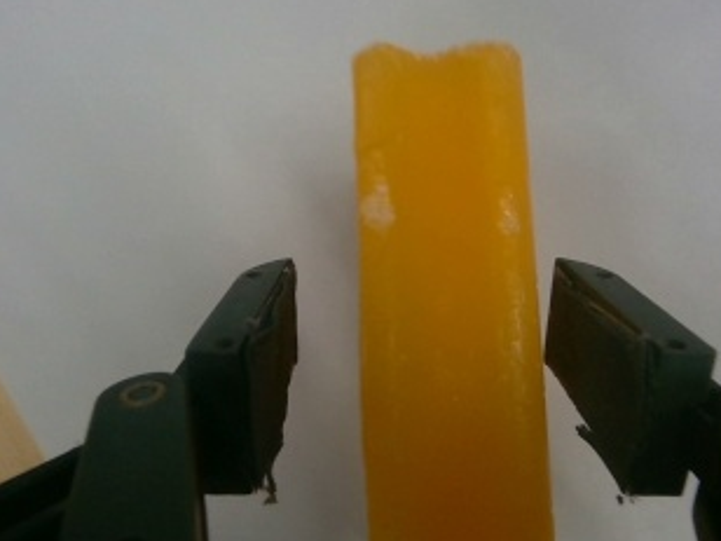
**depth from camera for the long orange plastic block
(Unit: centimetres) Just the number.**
7.5

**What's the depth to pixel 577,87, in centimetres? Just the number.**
14.4

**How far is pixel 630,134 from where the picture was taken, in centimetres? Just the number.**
14.1

